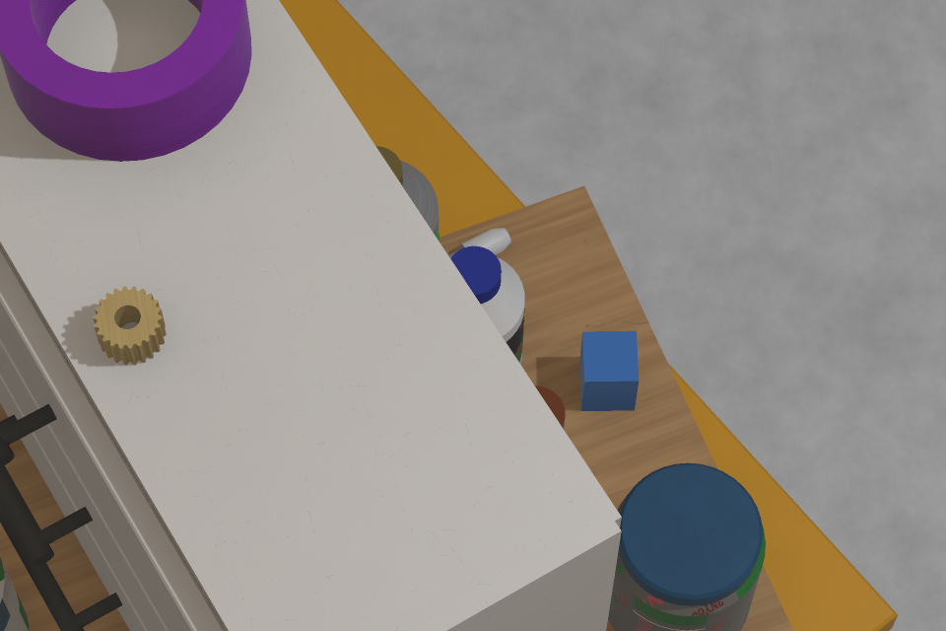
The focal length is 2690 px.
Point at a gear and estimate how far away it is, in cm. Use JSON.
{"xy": [126, 313], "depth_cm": 115.7}
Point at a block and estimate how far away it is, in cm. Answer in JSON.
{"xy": [609, 371], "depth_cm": 154.9}
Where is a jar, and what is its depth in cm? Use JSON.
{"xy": [687, 552], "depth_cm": 143.1}
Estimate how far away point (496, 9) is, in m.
2.72
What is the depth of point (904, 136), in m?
2.66
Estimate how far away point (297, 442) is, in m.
1.14
